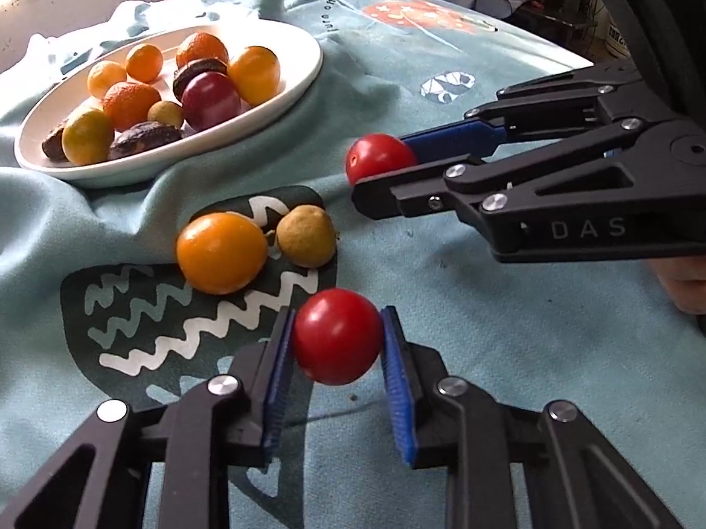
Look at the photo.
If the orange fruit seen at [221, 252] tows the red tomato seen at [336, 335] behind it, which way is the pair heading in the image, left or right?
left
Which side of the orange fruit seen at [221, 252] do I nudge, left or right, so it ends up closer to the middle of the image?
left
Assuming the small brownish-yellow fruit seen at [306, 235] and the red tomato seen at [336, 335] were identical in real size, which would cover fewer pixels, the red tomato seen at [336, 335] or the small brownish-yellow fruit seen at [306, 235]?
the small brownish-yellow fruit
